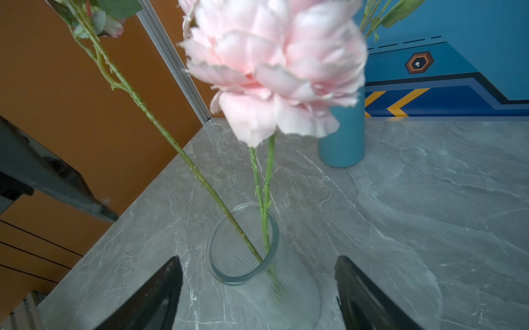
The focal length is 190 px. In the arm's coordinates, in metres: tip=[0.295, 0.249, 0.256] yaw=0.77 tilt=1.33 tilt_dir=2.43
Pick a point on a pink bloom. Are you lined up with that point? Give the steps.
Pink bloom: at (275, 65)
Going straight down, the gripper lands: below the image
Error right in the image ≈ 0.034 m
Error up in the image ≈ 0.025 m
Image right, in the arm's axes = (cos(yaw), sin(yaw)) = (cos(0.77), sin(0.77)) = (0.718, 0.696)
Image up, in the arm's axes = (-sin(yaw), cos(yaw)) = (-0.696, 0.718)
Move = error right × image right + error up × image up = 0.034 × (0.718, 0.696) + 0.025 × (-0.696, 0.718) = (0.007, 0.042) m
Goal = tip + move = (0.295, 0.249) + (0.007, 0.042) = (0.302, 0.291) m
Length of the move = √(0.007² + 0.042²) = 0.043 m
Lined up (within 0.02 m)? 0.043 ≥ 0.02, so no
